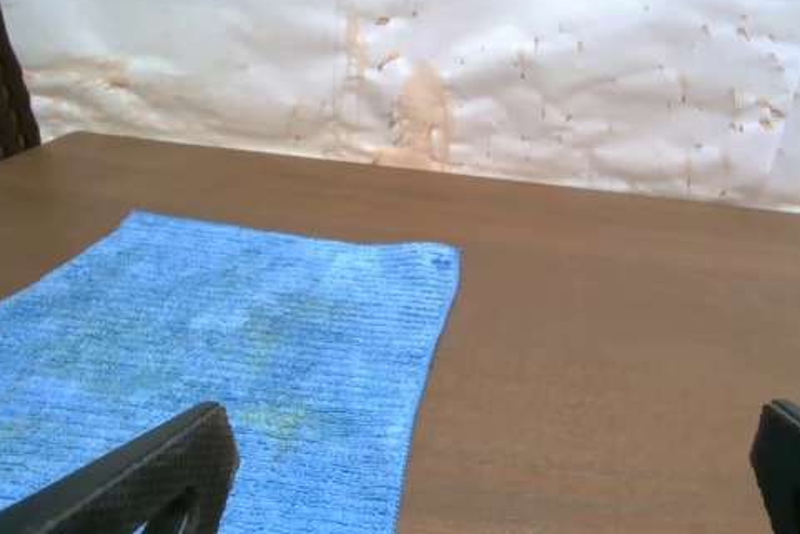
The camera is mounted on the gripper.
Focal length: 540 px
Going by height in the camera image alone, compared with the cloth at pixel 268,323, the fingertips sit lower.
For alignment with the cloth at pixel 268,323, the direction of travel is left.
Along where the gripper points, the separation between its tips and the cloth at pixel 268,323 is 22.4 cm.
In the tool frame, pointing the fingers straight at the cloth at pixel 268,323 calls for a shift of 16.1 cm to the left and 14.5 cm down.
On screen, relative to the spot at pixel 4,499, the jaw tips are higher.
